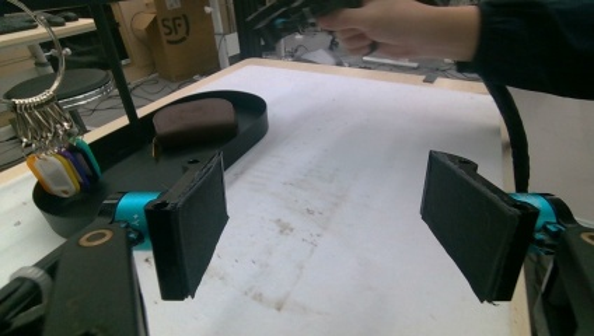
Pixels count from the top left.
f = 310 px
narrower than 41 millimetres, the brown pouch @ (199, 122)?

No.

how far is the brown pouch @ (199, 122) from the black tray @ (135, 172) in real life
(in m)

0.099 metres.

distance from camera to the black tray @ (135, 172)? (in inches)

13.9 inches.

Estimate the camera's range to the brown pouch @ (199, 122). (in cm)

39.4 centimetres.

